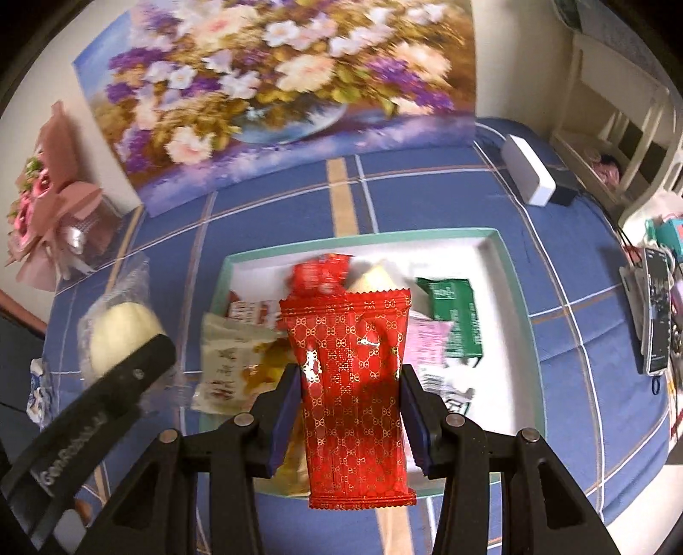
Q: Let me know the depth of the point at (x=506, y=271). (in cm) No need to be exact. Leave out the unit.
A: 22
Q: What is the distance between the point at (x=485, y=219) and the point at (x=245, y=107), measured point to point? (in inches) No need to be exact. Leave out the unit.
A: 14
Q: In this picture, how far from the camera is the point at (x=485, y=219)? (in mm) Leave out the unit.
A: 270
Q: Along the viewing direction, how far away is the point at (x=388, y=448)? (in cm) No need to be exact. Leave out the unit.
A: 10
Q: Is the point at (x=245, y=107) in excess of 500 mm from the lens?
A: no
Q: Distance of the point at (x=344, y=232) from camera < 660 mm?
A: yes
